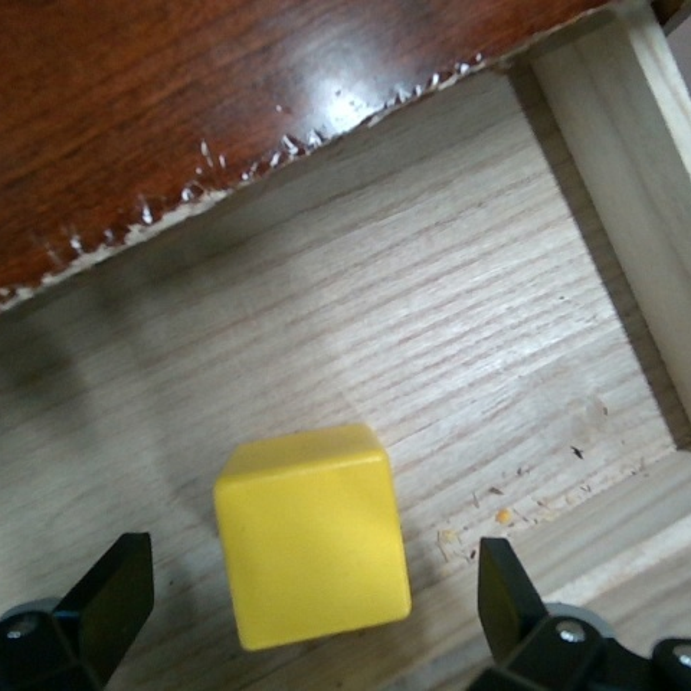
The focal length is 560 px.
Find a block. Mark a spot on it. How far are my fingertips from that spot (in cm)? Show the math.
Where the fingertips would meet: at (321, 550), depth ≈ 16.4 cm
Block: at (307, 517), depth ≈ 15.3 cm
Forward = object depth - fingertip depth = 15.3 - 16.4 = -1.1 cm
Right of the fingertips ≈ -0.3 cm
Down from the fingertips ≈ -1.3 cm
Straight-line distance = sqrt(forward^2 + right^2 + down^2) = sqrt((-1.1)^2 + (-0.3)^2 + (-1.3)^2) = 1.7 cm
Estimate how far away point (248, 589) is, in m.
0.15
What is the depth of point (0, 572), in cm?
19.2
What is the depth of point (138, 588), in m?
0.14
